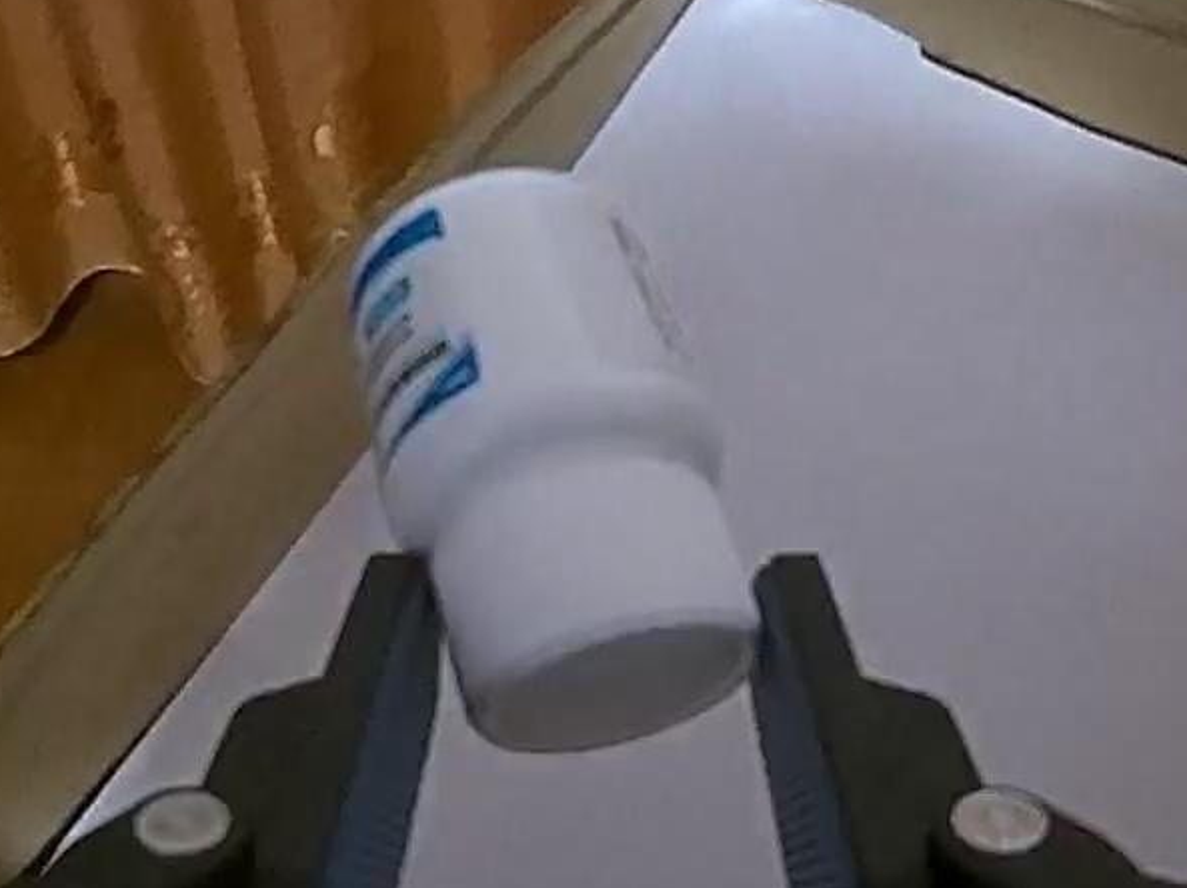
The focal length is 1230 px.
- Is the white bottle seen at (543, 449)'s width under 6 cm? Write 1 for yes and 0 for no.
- 1
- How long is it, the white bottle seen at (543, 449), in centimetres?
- At full length, the white bottle seen at (543, 449) measures close to 6.1 cm.
